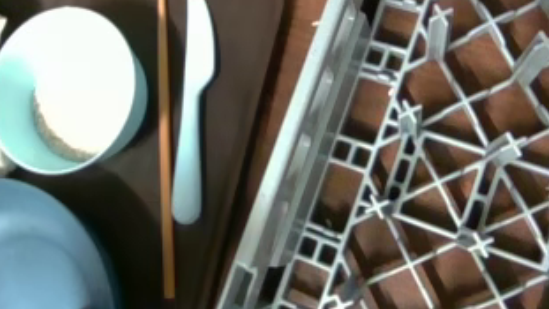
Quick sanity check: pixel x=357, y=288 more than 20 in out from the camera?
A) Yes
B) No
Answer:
B
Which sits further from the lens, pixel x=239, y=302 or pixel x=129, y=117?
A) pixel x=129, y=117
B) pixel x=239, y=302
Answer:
A
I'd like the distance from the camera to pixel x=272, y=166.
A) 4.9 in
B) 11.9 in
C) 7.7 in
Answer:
B
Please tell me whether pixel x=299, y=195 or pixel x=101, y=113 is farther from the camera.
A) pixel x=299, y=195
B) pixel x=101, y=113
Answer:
B
